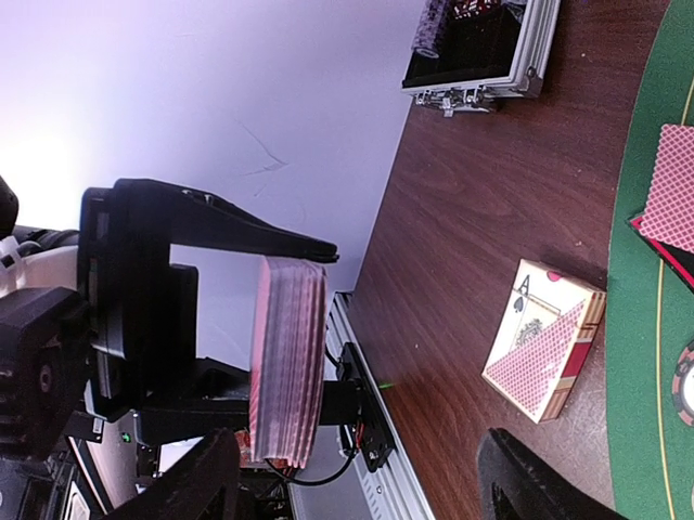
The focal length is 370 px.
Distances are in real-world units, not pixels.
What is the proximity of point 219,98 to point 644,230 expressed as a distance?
1.643 feet

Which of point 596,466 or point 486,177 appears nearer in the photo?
point 596,466

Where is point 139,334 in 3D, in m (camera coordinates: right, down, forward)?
(-0.086, 0.031, 0.130)

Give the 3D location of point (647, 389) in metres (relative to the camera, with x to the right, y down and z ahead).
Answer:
(0.157, 0.070, 0.143)

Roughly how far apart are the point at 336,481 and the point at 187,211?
0.55 metres

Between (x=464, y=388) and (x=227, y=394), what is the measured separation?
0.688 feet

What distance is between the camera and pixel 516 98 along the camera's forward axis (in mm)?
274

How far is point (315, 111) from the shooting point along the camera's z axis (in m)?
0.49

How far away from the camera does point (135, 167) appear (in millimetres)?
469

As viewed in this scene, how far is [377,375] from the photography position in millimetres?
460

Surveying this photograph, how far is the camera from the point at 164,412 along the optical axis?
0.12 meters

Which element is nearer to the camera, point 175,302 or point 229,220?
point 229,220

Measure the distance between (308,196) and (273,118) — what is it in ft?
0.42

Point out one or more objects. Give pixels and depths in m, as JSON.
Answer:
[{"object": "deck", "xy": [288, 367], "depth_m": 0.099}]

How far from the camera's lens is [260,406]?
0.325ft

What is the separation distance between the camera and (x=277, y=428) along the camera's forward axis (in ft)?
0.33

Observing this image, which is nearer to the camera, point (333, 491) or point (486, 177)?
point (486, 177)

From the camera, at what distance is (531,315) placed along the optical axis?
21.7 cm
